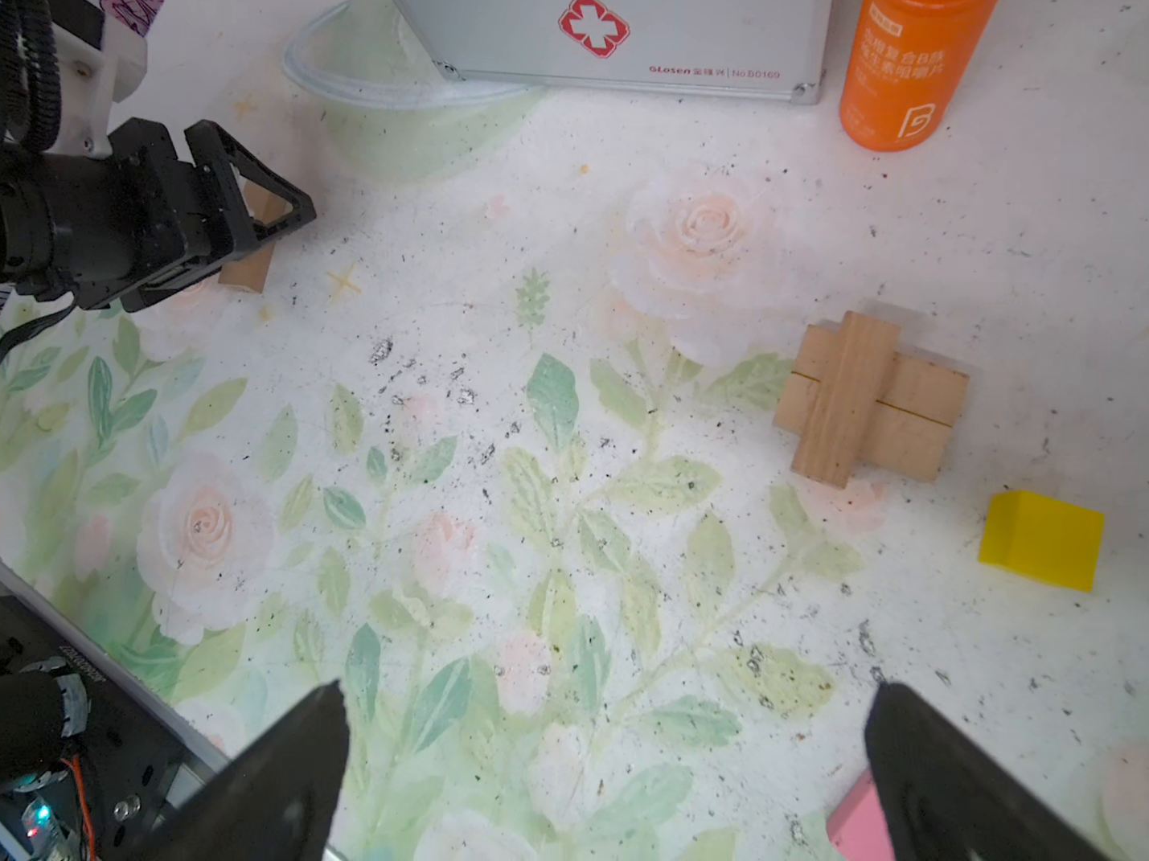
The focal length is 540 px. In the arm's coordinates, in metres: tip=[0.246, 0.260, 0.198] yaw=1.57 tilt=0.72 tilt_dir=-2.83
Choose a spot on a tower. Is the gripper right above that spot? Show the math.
Tower: pixel (871, 398)
Where the gripper would land: (702, 594)
Gap right in the picture ≈ 0.082 m
Gap up in the picture ≈ 0.083 m
Picture right, in the arm's axes = (cos(yaw), sin(yaw)) = (cos(1.57), sin(1.57)) = (0.001, 1.000)
Picture up, in the arm's axes = (-sin(yaw), cos(yaw)) = (-1.000, 0.001)
Move = gap right * picture right + gap up * picture up = 0.082 * (0.001, 1.000) + 0.083 * (-1.000, 0.001) = (-0.083, 0.082) m
Target = tip + move = (0.246, 0.260) + (-0.083, 0.082) = (0.163, 0.342) m
Length of the move = sqrt((-0.083)^2 + 0.082^2) = 0.117 m
Lined up (within 0.02 m)? 0.117 >= 0.02, so no
